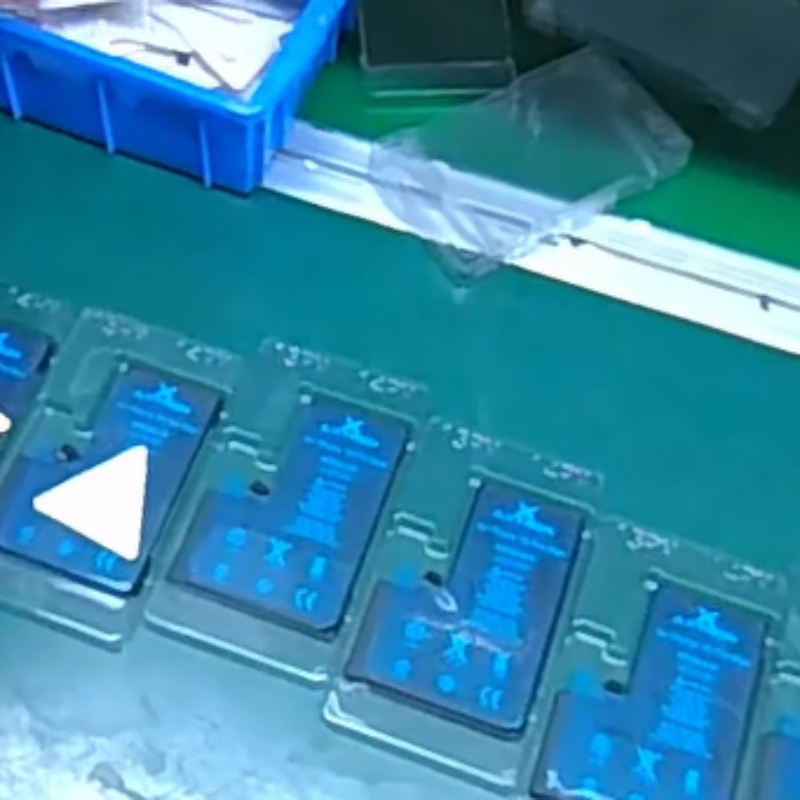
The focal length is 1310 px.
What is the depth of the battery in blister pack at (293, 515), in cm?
50.7
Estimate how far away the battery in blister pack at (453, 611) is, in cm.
49.4
